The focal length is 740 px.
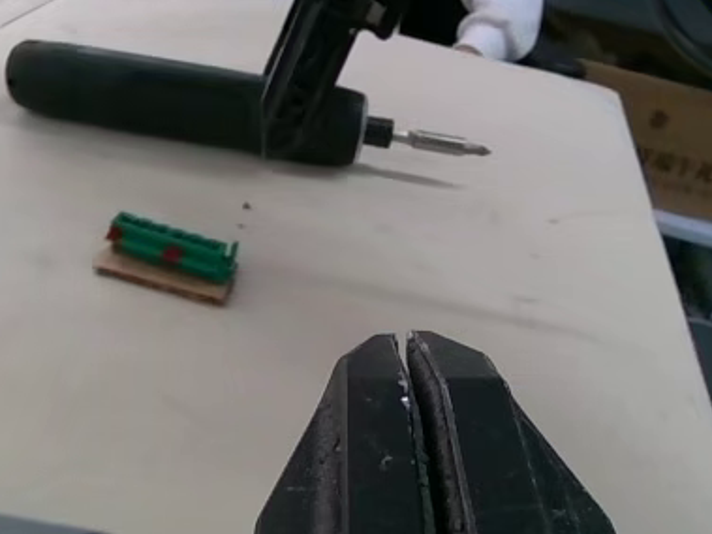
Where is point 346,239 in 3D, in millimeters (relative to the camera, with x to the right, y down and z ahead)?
(-4, -12, 325)

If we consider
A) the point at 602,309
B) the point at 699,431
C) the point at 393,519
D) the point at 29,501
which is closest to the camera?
the point at 393,519

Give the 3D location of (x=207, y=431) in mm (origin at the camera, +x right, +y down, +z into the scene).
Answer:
(-45, 50, 224)

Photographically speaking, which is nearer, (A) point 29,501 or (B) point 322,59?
(A) point 29,501

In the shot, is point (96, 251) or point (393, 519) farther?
point (96, 251)

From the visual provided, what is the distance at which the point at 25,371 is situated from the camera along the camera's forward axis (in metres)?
0.228

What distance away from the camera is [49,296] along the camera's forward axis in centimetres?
26.0

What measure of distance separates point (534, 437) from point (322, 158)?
0.305 meters

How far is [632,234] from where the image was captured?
0.388m

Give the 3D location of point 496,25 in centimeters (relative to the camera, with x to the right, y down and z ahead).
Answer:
(17.4, -29.8, 93.6)

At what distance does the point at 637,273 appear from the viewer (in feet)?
1.170

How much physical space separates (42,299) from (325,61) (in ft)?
0.515

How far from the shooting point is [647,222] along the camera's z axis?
1.315 feet

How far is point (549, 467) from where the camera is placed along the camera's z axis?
6.8cm

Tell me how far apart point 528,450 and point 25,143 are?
326mm

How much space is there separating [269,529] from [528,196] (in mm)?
353

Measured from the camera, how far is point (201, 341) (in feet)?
0.843

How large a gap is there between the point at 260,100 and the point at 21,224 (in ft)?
0.397

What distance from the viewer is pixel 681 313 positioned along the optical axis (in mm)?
337

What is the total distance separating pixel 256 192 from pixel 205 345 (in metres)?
0.104

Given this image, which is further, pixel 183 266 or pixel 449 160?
pixel 449 160

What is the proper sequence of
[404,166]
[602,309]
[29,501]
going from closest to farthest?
[29,501] < [602,309] < [404,166]

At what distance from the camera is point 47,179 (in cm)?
31.9
